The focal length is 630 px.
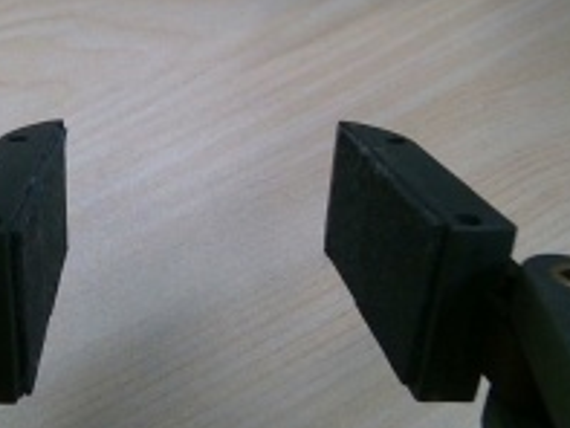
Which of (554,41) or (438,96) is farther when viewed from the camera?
(554,41)

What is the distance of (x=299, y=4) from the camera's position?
0.189 meters

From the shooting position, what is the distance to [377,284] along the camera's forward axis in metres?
0.093

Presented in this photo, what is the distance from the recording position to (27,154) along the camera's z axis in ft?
0.291

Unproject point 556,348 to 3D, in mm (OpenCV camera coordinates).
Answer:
(26, 13, 68)

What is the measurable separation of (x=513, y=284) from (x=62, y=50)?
0.129 meters

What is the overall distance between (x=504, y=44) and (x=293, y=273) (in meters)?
0.104

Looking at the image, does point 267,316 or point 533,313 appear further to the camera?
point 267,316

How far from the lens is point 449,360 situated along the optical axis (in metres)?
0.086

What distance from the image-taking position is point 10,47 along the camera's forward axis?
157 mm

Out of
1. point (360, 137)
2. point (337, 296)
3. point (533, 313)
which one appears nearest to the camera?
point (533, 313)

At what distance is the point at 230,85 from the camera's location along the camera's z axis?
168 millimetres

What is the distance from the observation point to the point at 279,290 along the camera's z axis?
0.143 m

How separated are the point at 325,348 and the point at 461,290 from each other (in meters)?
0.062

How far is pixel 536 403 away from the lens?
0.075 metres

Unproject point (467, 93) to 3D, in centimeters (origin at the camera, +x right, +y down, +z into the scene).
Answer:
(4.9, -3.4, 18.6)

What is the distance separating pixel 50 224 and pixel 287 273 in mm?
66

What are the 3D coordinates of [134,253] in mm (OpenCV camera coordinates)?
(-34, 9, 139)

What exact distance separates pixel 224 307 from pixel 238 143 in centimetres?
4.4

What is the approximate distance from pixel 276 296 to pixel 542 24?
12.9 cm

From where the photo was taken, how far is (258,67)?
0.569 ft

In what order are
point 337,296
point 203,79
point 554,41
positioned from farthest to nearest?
point 554,41
point 203,79
point 337,296
